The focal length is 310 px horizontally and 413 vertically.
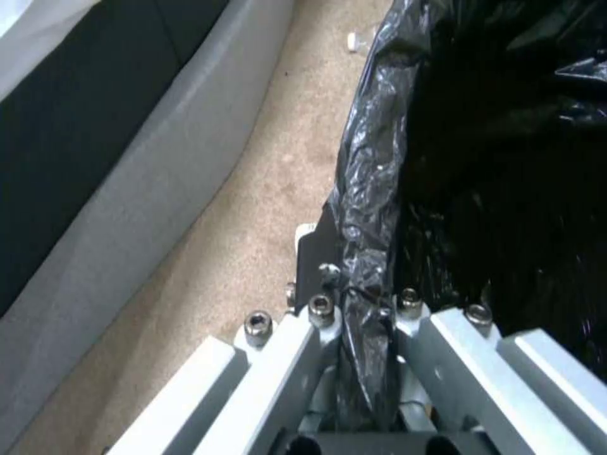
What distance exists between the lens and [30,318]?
377 mm

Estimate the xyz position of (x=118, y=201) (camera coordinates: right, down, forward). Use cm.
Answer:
(-25.7, -2.9, 42.7)

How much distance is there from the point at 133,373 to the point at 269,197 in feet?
0.990

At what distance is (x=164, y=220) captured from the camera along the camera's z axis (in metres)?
0.511

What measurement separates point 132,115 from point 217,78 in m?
0.159

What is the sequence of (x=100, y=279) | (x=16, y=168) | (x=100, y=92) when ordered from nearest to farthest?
(x=16, y=168) < (x=100, y=92) < (x=100, y=279)

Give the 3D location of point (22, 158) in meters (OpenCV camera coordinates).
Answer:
(-0.280, -0.053, 0.304)

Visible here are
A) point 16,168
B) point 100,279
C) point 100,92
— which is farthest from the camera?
point 100,279

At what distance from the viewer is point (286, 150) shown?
0.618 m

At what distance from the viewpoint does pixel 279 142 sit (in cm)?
63.5

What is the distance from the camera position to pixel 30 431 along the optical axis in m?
0.437

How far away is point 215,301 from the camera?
485mm

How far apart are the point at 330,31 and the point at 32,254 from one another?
721 mm

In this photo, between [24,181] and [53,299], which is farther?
[53,299]

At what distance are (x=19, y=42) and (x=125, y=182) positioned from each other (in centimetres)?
17.9

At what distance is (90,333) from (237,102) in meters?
0.384

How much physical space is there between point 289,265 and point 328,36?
52.0 centimetres

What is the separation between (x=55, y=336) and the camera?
421 mm

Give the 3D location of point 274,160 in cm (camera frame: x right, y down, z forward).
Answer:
(-5.7, -10.3, 61.3)

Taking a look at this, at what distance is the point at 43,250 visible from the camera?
13.76 inches

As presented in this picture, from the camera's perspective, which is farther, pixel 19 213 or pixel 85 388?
pixel 85 388

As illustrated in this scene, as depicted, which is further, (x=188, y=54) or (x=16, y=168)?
(x=188, y=54)

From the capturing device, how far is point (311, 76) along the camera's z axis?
72.5cm
